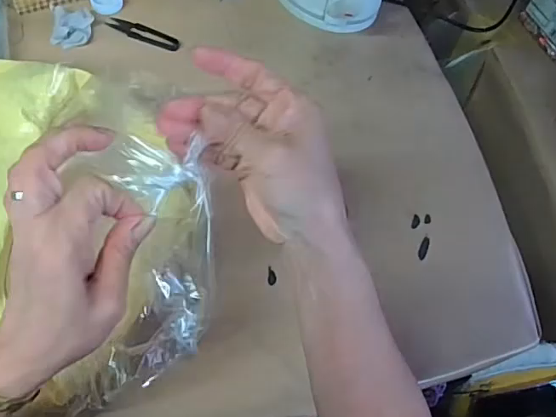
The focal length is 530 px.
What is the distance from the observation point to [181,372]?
43.4 cm

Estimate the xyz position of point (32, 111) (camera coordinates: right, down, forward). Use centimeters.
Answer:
(-23.5, -9.7, 46.5)

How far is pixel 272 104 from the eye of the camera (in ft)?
1.07

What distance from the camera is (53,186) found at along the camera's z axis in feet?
0.86

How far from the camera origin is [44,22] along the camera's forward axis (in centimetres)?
58.8

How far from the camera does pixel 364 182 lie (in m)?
0.57

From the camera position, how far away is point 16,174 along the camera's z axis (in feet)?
0.86

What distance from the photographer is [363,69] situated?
25.19 inches

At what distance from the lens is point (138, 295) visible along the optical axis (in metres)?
0.32

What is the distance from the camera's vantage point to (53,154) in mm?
258
